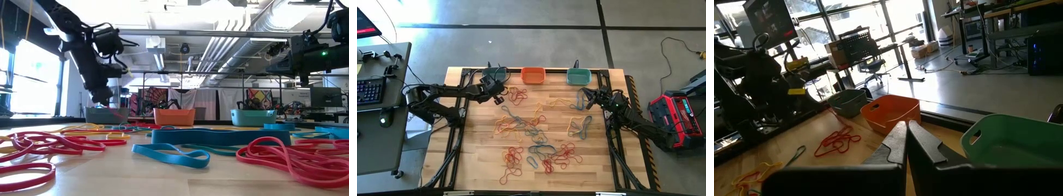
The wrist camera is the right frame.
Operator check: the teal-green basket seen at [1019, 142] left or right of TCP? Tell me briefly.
Easy: right.
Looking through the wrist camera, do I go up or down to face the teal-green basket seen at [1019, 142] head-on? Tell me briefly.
The answer is down.
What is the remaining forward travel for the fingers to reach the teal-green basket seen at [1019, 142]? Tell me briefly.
The teal-green basket seen at [1019, 142] is 135 mm ahead.
